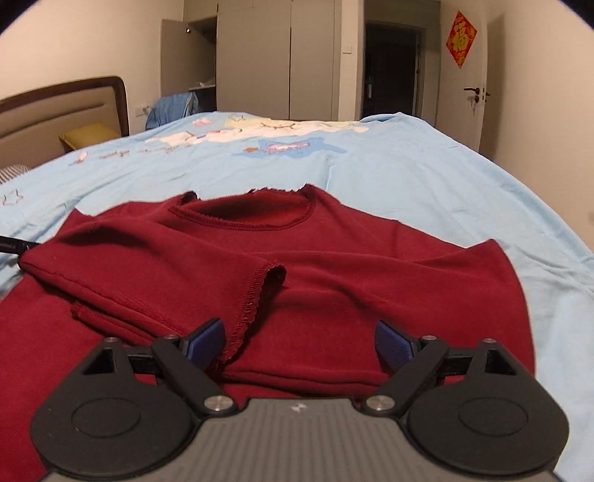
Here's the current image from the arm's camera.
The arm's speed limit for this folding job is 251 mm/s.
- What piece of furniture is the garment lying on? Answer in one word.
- Bed
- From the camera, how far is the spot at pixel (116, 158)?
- Close to 72.4 cm.
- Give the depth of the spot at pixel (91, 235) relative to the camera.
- It's roughly 22.0 cm from the lens.
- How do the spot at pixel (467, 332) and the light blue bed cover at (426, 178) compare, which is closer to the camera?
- The spot at pixel (467, 332) is nearer the lens.
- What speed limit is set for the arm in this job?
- The arm's speed limit is 251 mm/s.
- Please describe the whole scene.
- A dark red garment is spread on a light blue bed cover in a bedroom, with one part folded over, and a black and grey gripper is at the bottom of the view. Behind the bed are a padded headboard, a tall pale wardrobe with one door open, and a white door with a red diamond-shaped decoration.
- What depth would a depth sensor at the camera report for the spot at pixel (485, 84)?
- Its depth is about 132.0 cm.
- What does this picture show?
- A dark red garment lies partly folded on a bed with a light blue cover, with a black and grey gripper in front of it.
